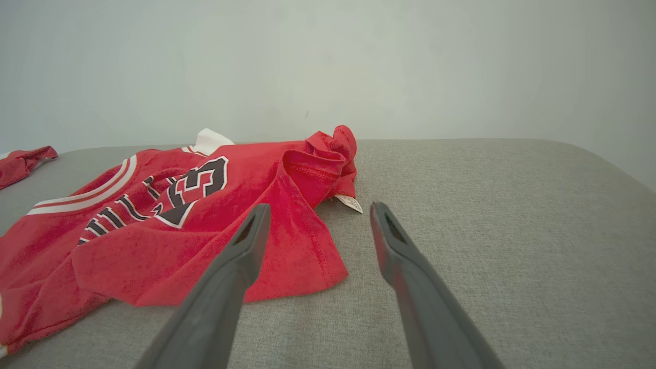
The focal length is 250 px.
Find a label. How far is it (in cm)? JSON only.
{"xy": [350, 203], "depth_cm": 25.1}
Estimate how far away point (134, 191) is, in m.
0.26
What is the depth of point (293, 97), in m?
0.55
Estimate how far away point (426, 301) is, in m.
0.07
